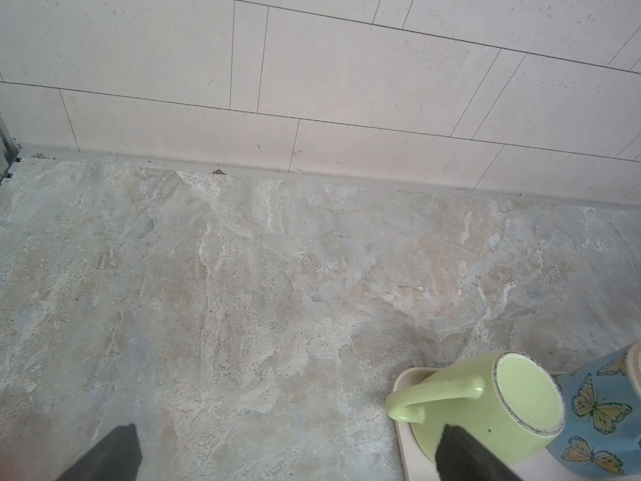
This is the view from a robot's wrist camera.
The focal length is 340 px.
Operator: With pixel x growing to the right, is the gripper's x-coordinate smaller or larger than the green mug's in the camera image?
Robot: Smaller
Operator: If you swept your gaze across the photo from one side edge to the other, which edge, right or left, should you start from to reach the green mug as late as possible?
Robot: Left
